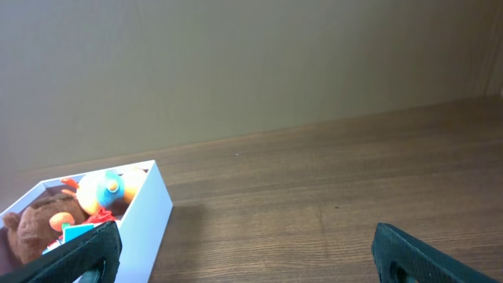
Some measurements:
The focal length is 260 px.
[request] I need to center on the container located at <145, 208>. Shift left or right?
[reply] Left.
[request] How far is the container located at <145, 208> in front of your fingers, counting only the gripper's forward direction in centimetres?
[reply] 18.9 cm.
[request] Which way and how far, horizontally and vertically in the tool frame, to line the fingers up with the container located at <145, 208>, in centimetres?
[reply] Left by 13.5 cm, down by 14.5 cm.
